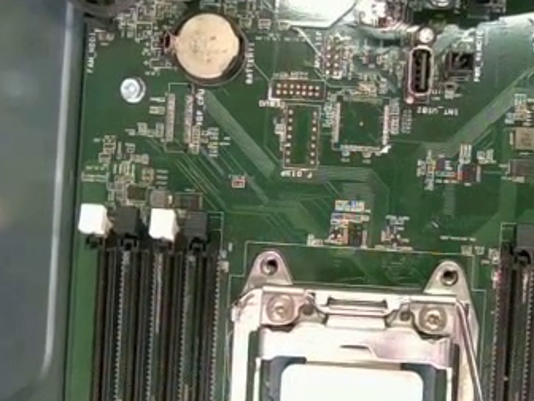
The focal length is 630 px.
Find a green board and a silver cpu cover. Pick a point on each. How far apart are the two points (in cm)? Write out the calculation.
Green board: pixel (309, 158), depth: about 19.7 cm
Silver cpu cover: pixel (329, 365), depth: about 18.8 cm
Offset across the image: about 6.3 cm
Depth offset = 19.7 - 18.8 = 0.9 cm
Total distance = sqrt(offset across the image^2 + depth offset^2) = sqrt(6.3^2 + 0.9^2) = 6.4 cm
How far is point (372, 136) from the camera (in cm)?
19.7
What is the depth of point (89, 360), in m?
0.195
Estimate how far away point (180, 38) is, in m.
0.191
